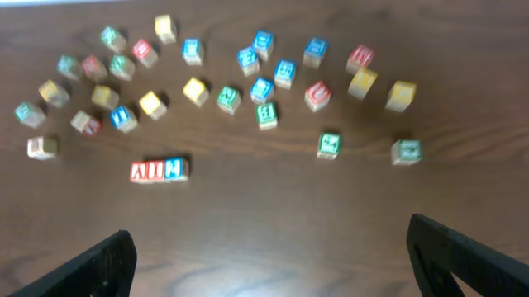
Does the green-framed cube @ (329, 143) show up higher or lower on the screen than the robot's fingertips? higher
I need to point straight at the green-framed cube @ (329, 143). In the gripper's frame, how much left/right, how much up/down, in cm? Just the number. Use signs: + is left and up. (-10.1, -9.5)
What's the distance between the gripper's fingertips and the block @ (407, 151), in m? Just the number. 0.370
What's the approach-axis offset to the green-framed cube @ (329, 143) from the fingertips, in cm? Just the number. 30.6
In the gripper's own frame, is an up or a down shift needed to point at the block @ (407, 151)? down
